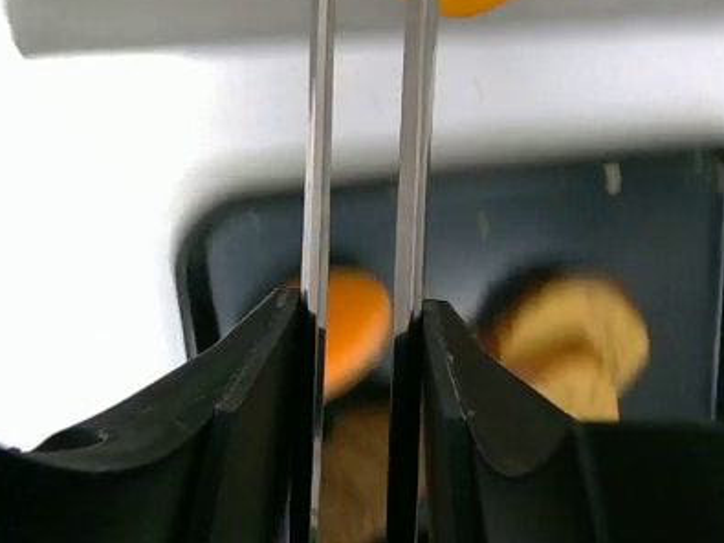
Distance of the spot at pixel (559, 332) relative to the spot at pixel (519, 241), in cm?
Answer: 5.6 cm
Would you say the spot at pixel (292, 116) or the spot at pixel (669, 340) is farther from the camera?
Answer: the spot at pixel (669, 340)
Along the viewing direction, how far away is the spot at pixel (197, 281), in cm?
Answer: 36.5 cm
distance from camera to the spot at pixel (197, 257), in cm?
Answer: 36.1 cm
